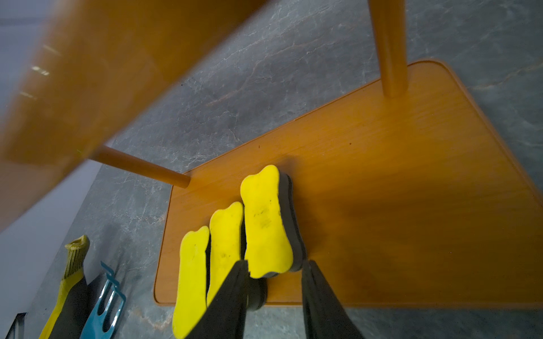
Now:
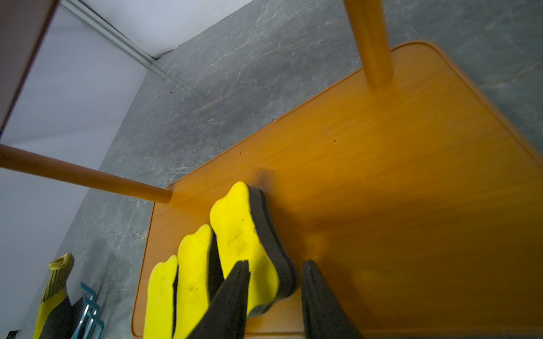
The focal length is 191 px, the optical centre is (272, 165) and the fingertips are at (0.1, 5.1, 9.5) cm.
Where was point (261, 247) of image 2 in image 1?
[282, 228]
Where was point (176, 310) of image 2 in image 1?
[210, 272]
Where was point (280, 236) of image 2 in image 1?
[298, 221]
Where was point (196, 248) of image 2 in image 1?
[228, 221]
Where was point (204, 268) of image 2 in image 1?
[236, 239]
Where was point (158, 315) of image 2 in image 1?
[191, 275]
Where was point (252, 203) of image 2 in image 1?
[280, 187]
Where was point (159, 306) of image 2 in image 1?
[191, 268]
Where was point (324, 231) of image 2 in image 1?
[339, 221]
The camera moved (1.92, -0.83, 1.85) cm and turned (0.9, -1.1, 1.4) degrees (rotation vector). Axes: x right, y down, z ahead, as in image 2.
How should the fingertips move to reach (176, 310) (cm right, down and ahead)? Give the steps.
In image 1: (210, 272)
Lens distortion: small
Without the rotation = (210, 272) rotated by (-0.9, 1.1, -1.4) degrees = (216, 277)
Shift in x = 216 - 176 = 40 px
Pixels from centre = 216 - 272 = -56 px
Depth = (focal length * move right - pixels from centre * move ahead) / shift = (191 * 1.92 - (-56) * 1.85) / 40 = (366.72 - (-103.6)) / 40 = 470.32 / 40 = 11.8 cm
Right of the camera: about -5.9 cm
Down from the camera: about 8.5 cm
Offset = (right, down, depth) - fingertips = (-5.9, 8.5, 11.8) - (0.1, 5.1, 9.5) = (-6.0, 3.4, 2.3) cm
Between the fingers? no
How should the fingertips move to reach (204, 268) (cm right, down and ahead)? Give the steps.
In image 1: (236, 239)
Lens distortion: small
Without the rotation = (236, 239) rotated by (-0.9, 1.1, -1.4) degrees = (241, 243)
Shift in x = 241 - 204 = 37 px
Pixels from centre = 241 - 272 = -31 px
Depth = (focal length * move right - pixels from centre * move ahead) / shift = (191 * 1.92 - (-31) * 1.85) / 37 = (366.72 - (-57.35)) / 37 = 424.07 / 37 = 11.5 cm
Right of the camera: about -4.1 cm
Down from the camera: about 5.9 cm
Offset = (right, down, depth) - fingertips = (-4.1, 5.9, 11.5) - (0.1, 5.1, 9.5) = (-4.2, 0.8, 2.0) cm
Between the fingers? maybe
